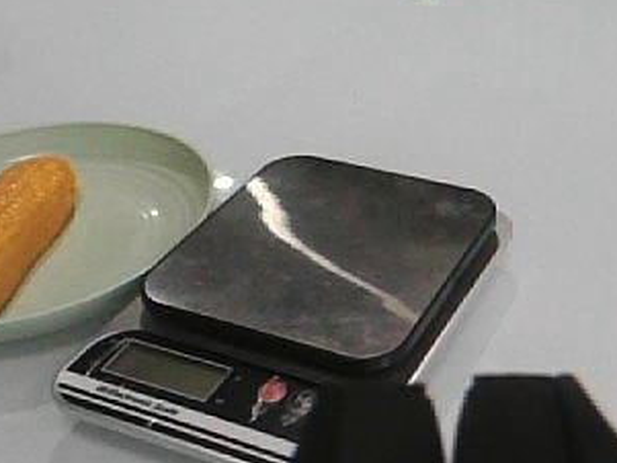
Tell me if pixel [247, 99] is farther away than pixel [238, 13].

nope

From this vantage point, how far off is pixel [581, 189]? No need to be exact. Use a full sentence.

Seen from the camera, pixel [581, 189] lies at a depth of 23 inches.

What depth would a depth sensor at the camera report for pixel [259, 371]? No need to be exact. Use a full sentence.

The distance between the camera and pixel [259, 371] comes out to 17 inches.

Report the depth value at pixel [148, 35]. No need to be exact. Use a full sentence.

From where the picture was taken, pixel [148, 35] is about 33 inches away.

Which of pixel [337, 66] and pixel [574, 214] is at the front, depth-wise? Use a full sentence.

From the camera's viewpoint, the closer of pixel [337, 66] and pixel [574, 214] is pixel [574, 214].

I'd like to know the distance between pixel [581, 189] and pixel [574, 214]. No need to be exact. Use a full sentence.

The Euclidean distance from pixel [581, 189] to pixel [574, 214] measures 1 inch.

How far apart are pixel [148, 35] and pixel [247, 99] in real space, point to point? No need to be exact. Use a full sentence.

Going straight from pixel [148, 35] to pixel [247, 99] covers 6 inches.

